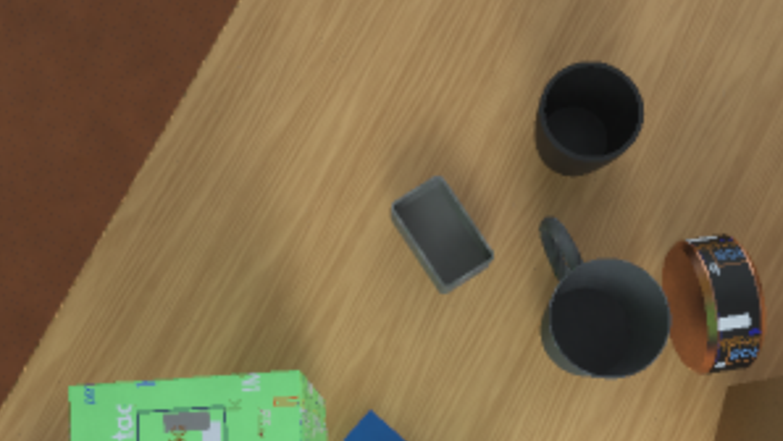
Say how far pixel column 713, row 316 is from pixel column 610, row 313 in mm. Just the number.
90
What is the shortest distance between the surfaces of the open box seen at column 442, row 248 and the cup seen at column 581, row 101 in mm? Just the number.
64
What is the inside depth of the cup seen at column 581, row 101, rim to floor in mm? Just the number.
55
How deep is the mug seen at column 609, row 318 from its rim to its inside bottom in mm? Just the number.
64
